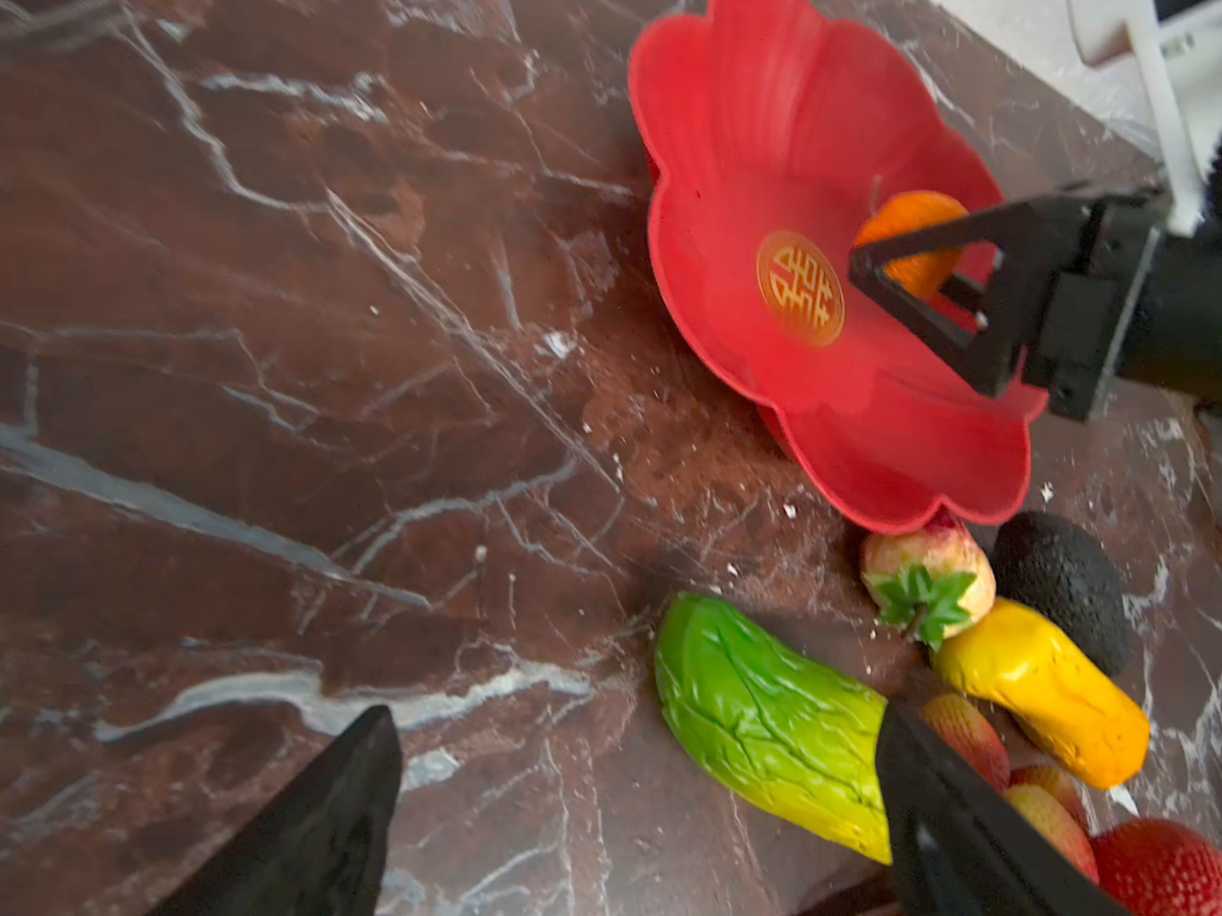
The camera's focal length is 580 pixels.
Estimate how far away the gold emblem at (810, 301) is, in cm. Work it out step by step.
True span ~ 6.1 cm
Edge pixels: (766, 239), (836, 338)
Apparent span = sqrt((836 - 766)**2 + (338 - 239)**2) = 121 px
Depth = focal length * true span / apparent span = 580 * 6.1 / 121 = 29.2 cm
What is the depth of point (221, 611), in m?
0.15
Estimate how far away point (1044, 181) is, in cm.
50.0
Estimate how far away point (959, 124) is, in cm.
45.0
